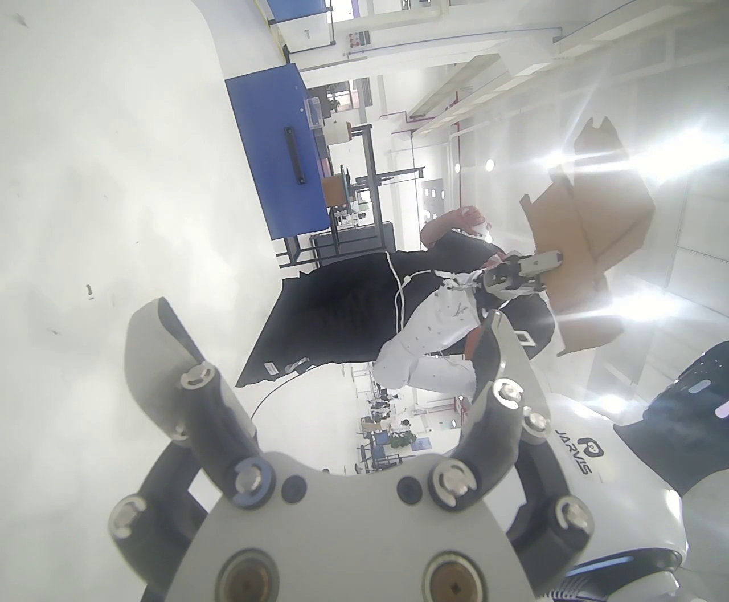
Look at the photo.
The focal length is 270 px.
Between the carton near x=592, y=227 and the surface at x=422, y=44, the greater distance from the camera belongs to the surface at x=422, y=44.
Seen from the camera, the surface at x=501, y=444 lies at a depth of 0.2 ft.
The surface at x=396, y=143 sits 22.2 ft from the camera.
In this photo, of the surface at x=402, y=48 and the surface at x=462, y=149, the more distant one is the surface at x=462, y=149.
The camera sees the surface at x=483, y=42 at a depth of 15.1 ft.
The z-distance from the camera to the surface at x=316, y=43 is 16.0 ft.
